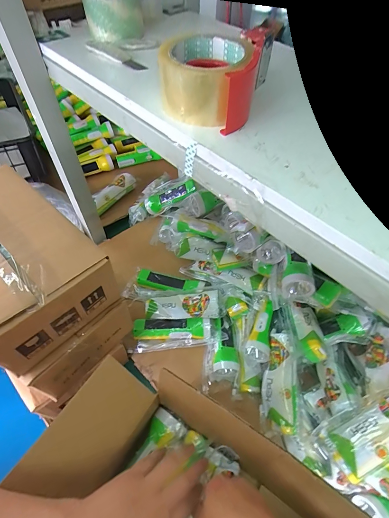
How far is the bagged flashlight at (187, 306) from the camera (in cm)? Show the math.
Endpoints: (145, 305), (220, 304)
True span ≈ 16.8 cm
Span in pixels = √((220 − 145)² + (305 − 304)²) = 75 px
Focal length ≈ 280 px
Depth = focal length × true span / span in pixels = 280 × 16.8 / 75 = 62.7 cm
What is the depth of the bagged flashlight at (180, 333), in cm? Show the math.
Endpoints: (133, 337), (224, 328)
True span ≈ 20.1 cm
Span in pixels = √((224 − 133)² + (337 − 328)²) = 91 px
Depth = focal length × true span / span in pixels = 280 × 20.1 / 91 = 61.8 cm
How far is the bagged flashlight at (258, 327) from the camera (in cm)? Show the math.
Endpoints: (265, 298), (259, 363)
True span ≈ 13.6 cm
Span in pixels = √((265 − 259)² + (363 − 298)²) = 65 px
Depth = focal length × true span / span in pixels = 280 × 13.6 / 65 = 58.6 cm
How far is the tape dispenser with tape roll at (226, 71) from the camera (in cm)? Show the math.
Endpoints: (157, 61), (270, 61)
True span ≈ 12.6 cm
Span in pixels = 270 − 157 = 113 px
Depth = focal length × true span / span in pixels = 280 × 12.6 / 113 = 31.2 cm
